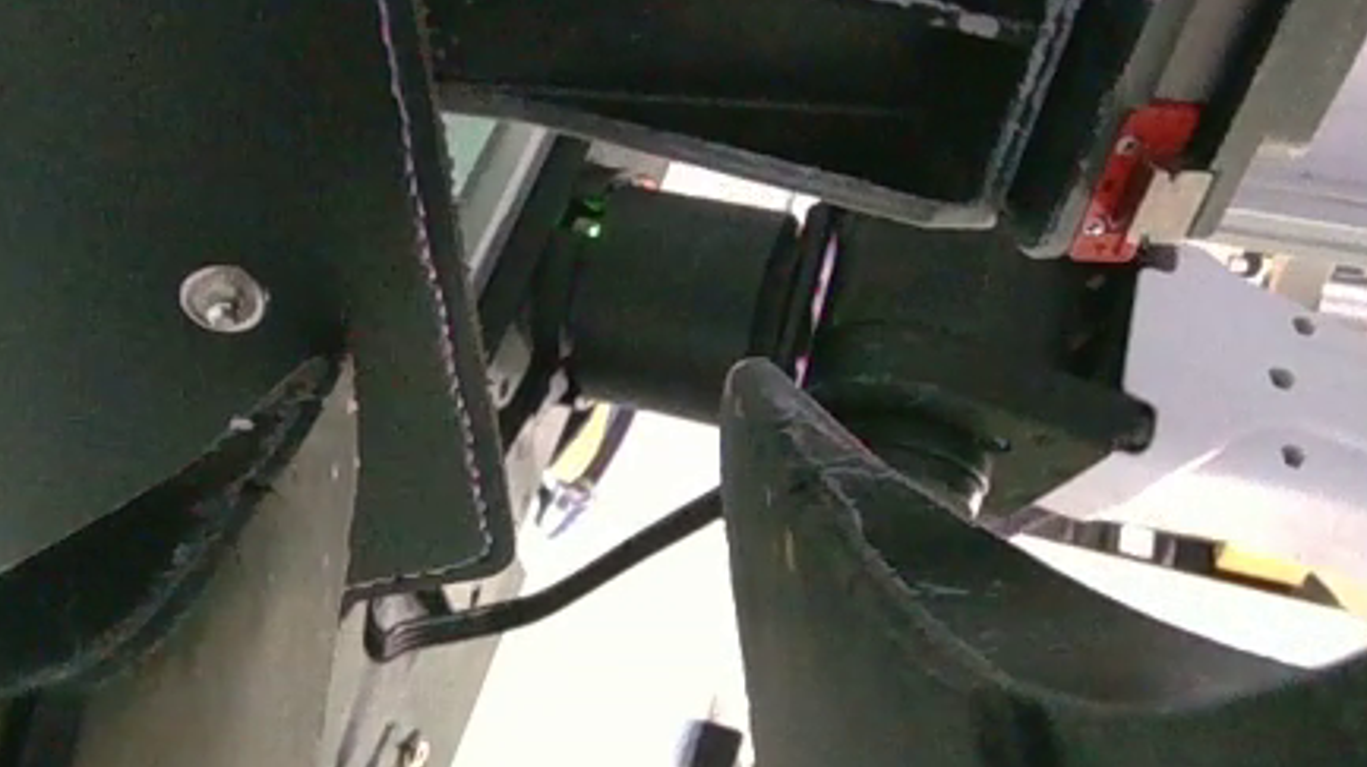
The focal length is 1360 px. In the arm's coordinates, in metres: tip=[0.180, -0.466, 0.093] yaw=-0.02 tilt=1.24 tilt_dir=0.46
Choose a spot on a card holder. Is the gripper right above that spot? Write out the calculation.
Card holder: at (55, 23)
Spot straight below the gripper: (475, 374)
Gap right in the picture: about -0.019 m
Gap up in the picture: about 0.043 m
Picture right, in the arm's axes = (cos(yaw), sin(yaw)) = (cos(-0.02), sin(-0.02)) = (1.000, -0.020)
Picture up, in the arm's axes = (-sin(yaw), cos(yaw)) = (0.020, 1.000)
Move = gap right * picture right + gap up * picture up = -0.019 * (1.000, -0.020) + 0.043 * (0.020, 1.000) = (-0.018, 0.043) m
Goal = tip + move = (0.180, -0.466) + (-0.018, 0.043) = (0.162, -0.423) m
Length of the move = sqrt((-0.018)^2 + 0.043^2) = 0.047 m
Lined up (within 0.02 m)? 0.047 >= 0.02, so no
